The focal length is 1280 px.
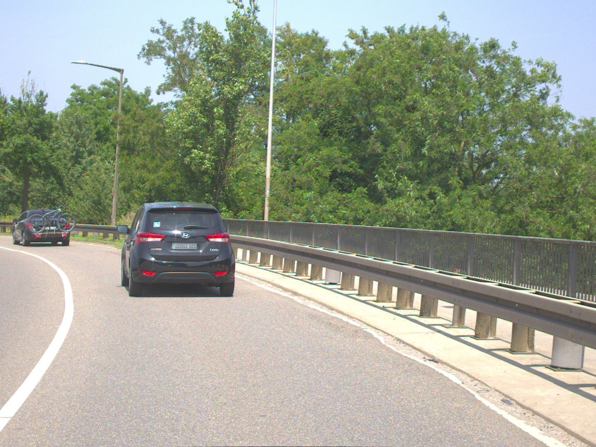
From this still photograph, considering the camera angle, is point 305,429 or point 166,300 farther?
point 166,300

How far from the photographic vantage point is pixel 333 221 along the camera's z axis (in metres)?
41.2

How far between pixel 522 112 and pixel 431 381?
3288 centimetres

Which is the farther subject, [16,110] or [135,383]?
[16,110]

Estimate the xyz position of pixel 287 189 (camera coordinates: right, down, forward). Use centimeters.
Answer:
(-41, -129, 4883)

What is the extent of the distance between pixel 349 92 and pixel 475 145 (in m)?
5.83

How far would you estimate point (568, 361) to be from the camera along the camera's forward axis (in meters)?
11.1

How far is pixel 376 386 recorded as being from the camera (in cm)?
1088

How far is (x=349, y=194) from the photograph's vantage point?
4270 centimetres

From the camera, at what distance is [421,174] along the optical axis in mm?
48972

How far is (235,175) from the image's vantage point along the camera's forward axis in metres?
50.6

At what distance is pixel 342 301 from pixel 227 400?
9687 mm

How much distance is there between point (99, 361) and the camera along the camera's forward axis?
12368 mm

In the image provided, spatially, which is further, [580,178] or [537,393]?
[580,178]

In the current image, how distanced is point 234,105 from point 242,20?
3.50 m

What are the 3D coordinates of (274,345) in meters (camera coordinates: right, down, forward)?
(-0.26, 1.33, 13.99)

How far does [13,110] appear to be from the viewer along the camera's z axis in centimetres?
6787

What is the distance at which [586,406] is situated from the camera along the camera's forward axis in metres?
9.49

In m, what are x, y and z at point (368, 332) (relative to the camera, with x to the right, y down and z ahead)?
(0.83, 1.29, 15.17)

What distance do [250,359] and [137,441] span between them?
451cm

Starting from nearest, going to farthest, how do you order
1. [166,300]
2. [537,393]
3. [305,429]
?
1. [305,429]
2. [537,393]
3. [166,300]

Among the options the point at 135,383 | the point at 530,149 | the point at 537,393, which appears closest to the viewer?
the point at 537,393

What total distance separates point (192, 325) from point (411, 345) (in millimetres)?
3504
